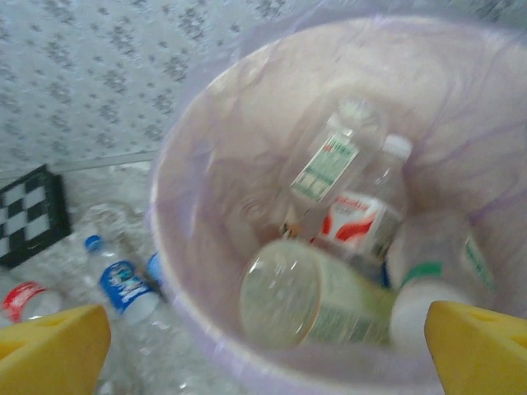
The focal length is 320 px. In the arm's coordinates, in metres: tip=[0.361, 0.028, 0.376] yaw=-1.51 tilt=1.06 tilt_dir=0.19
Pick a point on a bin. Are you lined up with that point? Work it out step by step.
Bin: pixel (226, 181)
Spot straight below the gripper: (302, 355)
Gap right in the picture ≈ -0.063 m
Gap up in the picture ≈ 0.151 m
Picture right, in the arm's axes = (cos(yaw), sin(yaw)) = (cos(-1.51), sin(-1.51)) = (0.061, -0.998)
Picture up, in the arm's axes = (-sin(yaw), cos(yaw)) = (0.998, 0.061)
Move = gap right * picture right + gap up * picture up = -0.063 * (0.061, -0.998) + 0.151 * (0.998, 0.061) = (0.147, 0.072) m
Goal = tip + move = (0.361, 0.028) + (0.147, 0.072) = (0.508, 0.100) m
Length of the move = sqrt(0.147^2 + 0.072^2) = 0.164 m
Lined up (within 0.02 m)? 0.164 >= 0.02, so no
